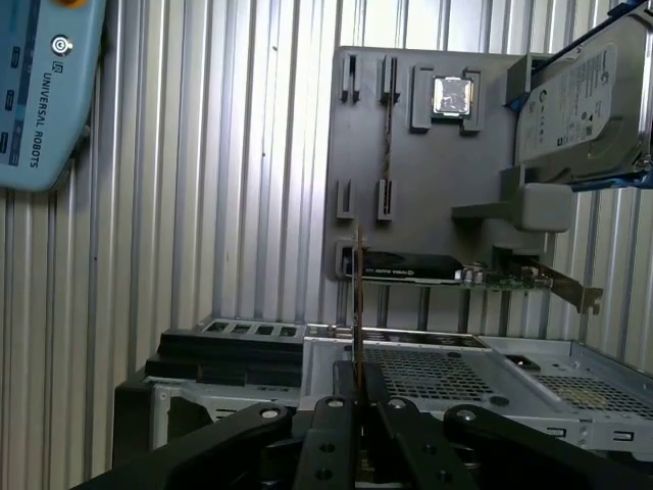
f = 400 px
### What's the distance to the grey plastic parts tray at (429, 184) from the camera position in millimeters? Number only.
369

### In this picture, how far from the camera is point (399, 279) in millimeters? Number only.
303

### Distance, the grey plastic parts tray at (429, 184) to point (399, 279) in millimeters? Number only.
112

### Tell me: point (580, 308) or point (17, 316), which is nearer the camera?
point (580, 308)

### For this image, determine the depth of point (215, 266). (Unit: millimeters) Number only.
379

### For this image, determine the depth of point (456, 66). (Unit: millimeters) Number only.
362

### What distance is point (533, 174) from the camera at in millimeters? Number only.
334

### Depth estimate for point (613, 451), please. (Unit: millimeters) Number only.
227

